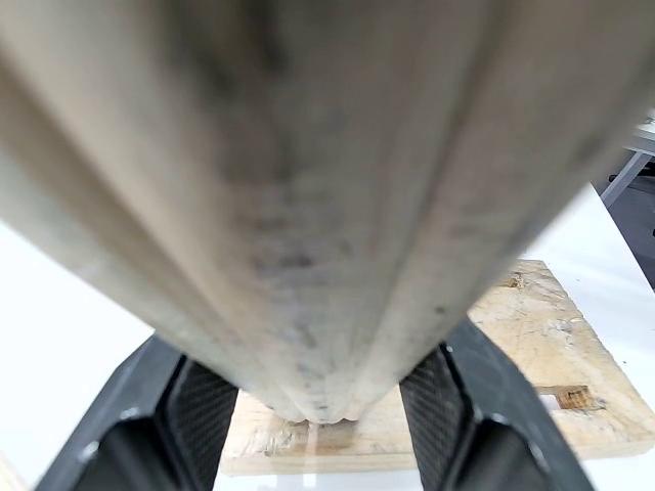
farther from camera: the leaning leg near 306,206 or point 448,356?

point 448,356

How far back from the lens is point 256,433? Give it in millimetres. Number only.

106

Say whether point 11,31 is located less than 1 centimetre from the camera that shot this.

nope

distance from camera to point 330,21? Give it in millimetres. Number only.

24

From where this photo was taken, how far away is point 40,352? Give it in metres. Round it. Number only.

0.17

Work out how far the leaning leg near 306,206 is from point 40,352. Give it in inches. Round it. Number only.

8

